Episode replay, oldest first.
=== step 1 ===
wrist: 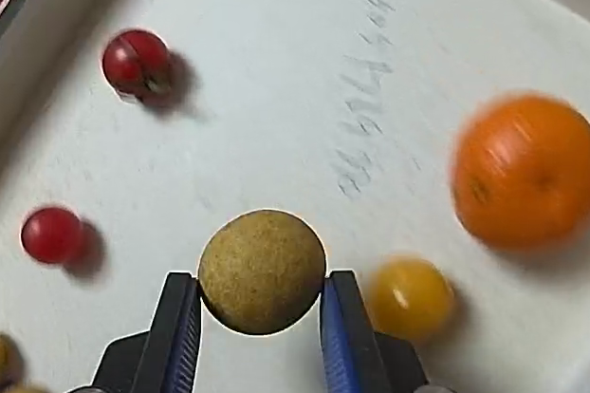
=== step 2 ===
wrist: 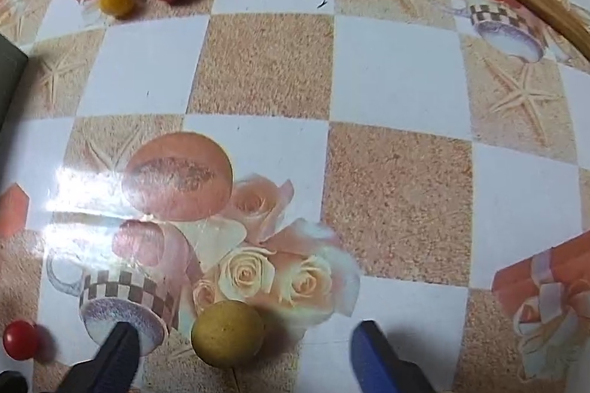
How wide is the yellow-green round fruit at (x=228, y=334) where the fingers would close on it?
From the image, the width of the yellow-green round fruit at (x=228, y=334) is estimated at 2.7 cm.
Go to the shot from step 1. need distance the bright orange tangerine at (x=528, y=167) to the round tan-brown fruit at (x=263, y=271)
The vector from the bright orange tangerine at (x=528, y=167) to the round tan-brown fruit at (x=263, y=271) has a length of 6.1 cm.
